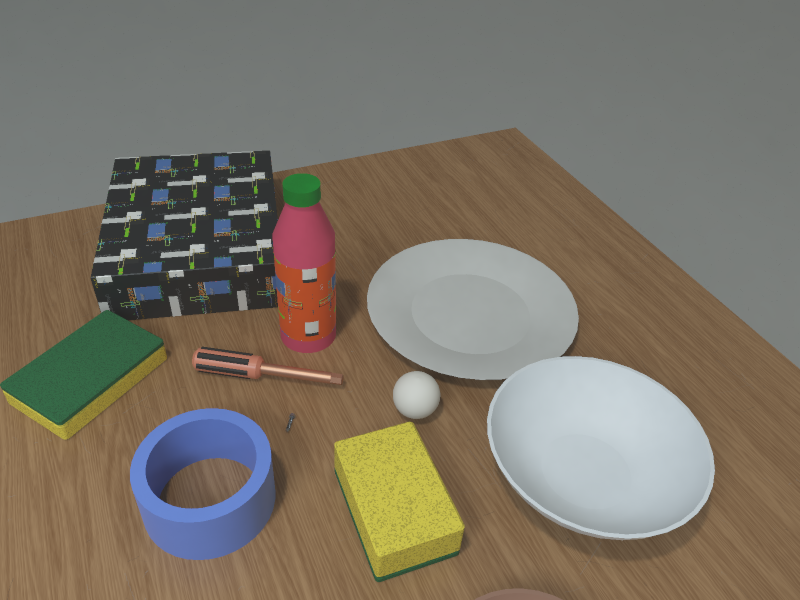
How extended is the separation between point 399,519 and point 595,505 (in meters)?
0.159

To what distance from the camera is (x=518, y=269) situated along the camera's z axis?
74.3cm

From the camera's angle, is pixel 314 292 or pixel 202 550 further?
pixel 314 292

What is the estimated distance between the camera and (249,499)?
1.571ft

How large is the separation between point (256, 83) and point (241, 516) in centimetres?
287.2

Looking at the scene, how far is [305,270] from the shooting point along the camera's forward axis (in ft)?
1.928

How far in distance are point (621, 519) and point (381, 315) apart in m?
0.277

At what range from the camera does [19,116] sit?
2759 mm

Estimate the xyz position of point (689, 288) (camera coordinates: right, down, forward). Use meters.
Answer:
(0.307, -0.012, 0.753)

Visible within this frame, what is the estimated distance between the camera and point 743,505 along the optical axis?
55.2cm

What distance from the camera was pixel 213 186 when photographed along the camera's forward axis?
2.467 feet

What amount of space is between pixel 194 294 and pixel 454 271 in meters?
0.264

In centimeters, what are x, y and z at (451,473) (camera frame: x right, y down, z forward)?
(4.1, 13.7, 56.1)

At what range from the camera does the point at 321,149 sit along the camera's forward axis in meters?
2.687

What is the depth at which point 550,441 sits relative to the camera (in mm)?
584

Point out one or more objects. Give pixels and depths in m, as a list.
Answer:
- sponge (397, 501): 0.496 m
- box (187, 236): 0.684 m

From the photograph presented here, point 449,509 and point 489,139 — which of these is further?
point 489,139

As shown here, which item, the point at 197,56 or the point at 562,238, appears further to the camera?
the point at 197,56
